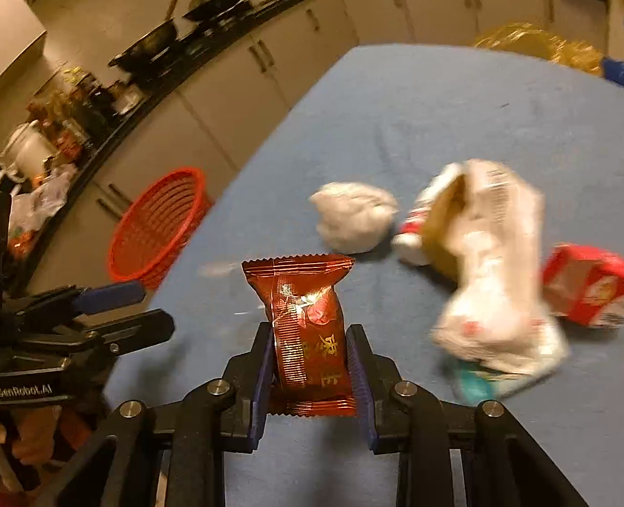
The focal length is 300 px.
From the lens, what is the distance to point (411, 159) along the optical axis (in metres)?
0.269

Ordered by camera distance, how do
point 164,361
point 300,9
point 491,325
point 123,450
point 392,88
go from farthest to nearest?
point 300,9, point 392,88, point 164,361, point 491,325, point 123,450

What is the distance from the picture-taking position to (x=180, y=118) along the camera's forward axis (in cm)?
81.4

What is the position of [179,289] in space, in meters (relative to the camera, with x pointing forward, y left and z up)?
(0.289, 0.141, -0.038)

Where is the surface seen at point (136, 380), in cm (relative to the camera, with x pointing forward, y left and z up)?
(24.7, 18.3, -13.3)

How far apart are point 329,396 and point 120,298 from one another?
17.2cm

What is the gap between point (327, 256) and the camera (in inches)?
5.02

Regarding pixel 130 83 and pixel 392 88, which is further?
pixel 130 83

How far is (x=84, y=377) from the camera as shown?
0.307 feet

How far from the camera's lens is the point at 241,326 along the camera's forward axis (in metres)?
0.239

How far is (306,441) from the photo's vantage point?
6.79 inches

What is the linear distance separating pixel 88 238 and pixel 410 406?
924 mm

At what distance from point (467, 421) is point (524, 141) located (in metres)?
0.293

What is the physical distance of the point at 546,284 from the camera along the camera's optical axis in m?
0.132

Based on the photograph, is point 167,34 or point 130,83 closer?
point 167,34

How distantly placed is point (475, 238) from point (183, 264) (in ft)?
0.934

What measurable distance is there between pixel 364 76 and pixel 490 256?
367 millimetres

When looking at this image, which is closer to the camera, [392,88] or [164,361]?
[164,361]

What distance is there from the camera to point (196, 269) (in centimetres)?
29.4

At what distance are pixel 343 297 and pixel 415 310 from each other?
0.056m

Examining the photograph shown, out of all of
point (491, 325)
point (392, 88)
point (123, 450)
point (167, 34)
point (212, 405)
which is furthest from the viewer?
point (167, 34)

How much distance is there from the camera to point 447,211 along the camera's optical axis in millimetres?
165

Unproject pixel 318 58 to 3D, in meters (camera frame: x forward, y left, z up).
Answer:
(1.218, -0.038, 0.959)
